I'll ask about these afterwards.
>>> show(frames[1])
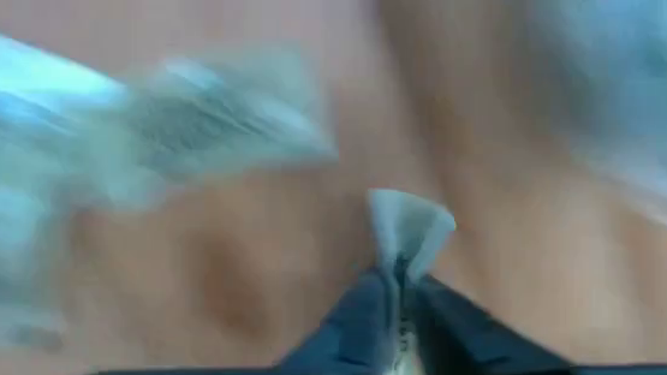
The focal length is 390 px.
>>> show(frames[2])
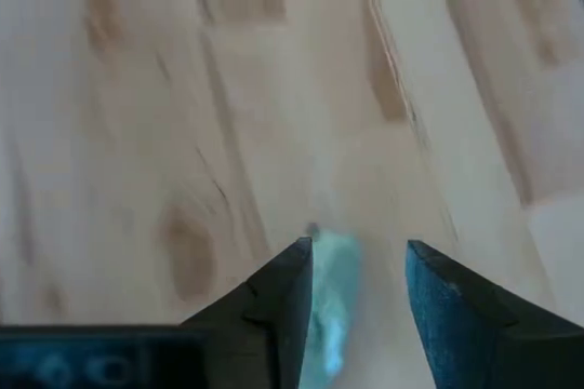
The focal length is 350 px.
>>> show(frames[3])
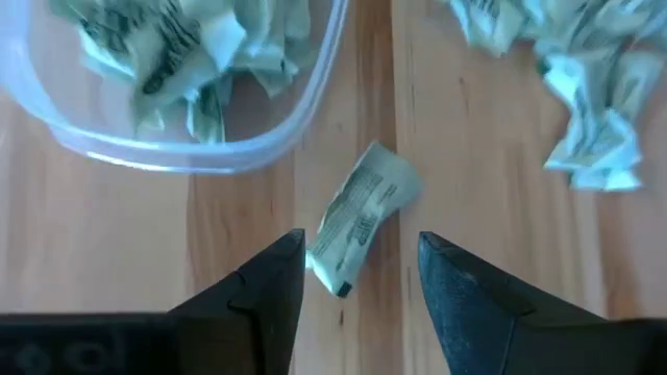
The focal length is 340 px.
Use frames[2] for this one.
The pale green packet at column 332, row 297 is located 0.031 metres from the end effector's fingertips.
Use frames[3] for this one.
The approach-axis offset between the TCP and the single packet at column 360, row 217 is 0.027 metres.
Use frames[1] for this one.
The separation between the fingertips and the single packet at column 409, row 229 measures 0.016 metres.
